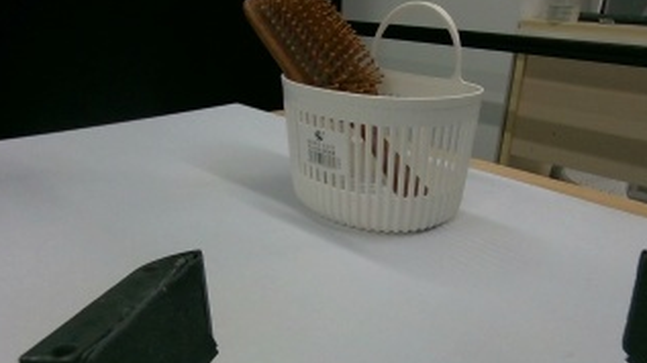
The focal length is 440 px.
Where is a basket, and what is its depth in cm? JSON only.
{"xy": [378, 147], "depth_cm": 30.1}
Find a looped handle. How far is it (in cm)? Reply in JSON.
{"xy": [458, 72], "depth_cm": 34.8}
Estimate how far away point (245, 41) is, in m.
1.236
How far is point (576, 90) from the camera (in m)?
1.315
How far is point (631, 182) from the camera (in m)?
1.322
